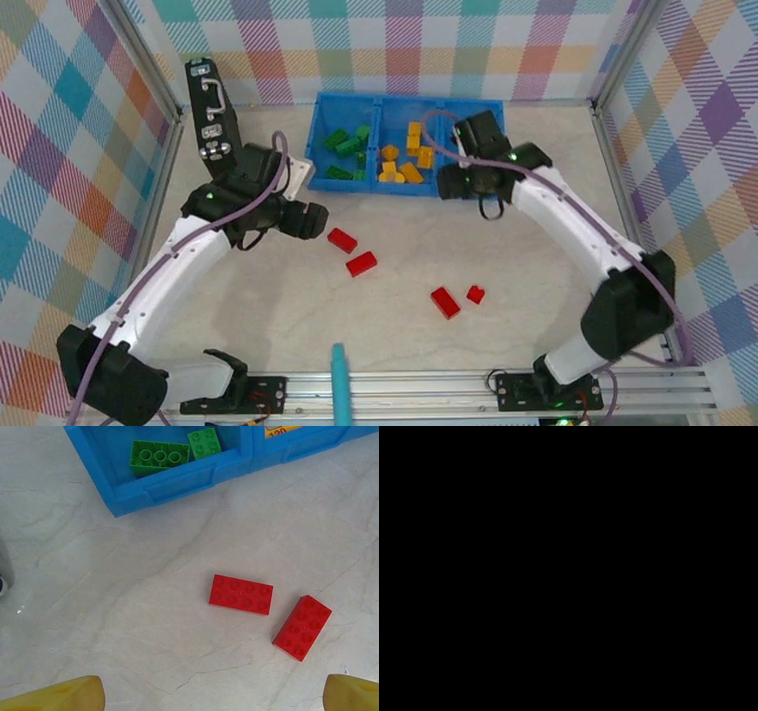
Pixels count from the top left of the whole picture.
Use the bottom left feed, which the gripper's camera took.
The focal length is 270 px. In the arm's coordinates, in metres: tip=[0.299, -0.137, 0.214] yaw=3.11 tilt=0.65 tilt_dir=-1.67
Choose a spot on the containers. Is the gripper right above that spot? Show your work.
Containers: pixel (175, 486)
Spot straight below the gripper: (203, 658)
Gap right in the image ≈ -0.029 m
Gap up in the image ≈ 0.170 m
Image right, in the arm's axes = (cos(yaw), sin(yaw)) = (cos(3.11), sin(3.11)) = (-1.000, 0.032)
Image up, in the arm's axes = (-sin(yaw), cos(yaw)) = (-0.032, -1.000)
Move = gap right · image right + gap up · image up = -0.029 · (-1.000, 0.032) + 0.170 · (-0.032, -1.000) = (0.024, -0.171) m
Goal = tip + move = (0.299, -0.137) + (0.024, -0.171) = (0.323, -0.308) m
Distance to move = √(0.024² + (-0.171)²) = 0.173 m
Lined up (within 0.02 m)? 0.173 ≥ 0.02, so no
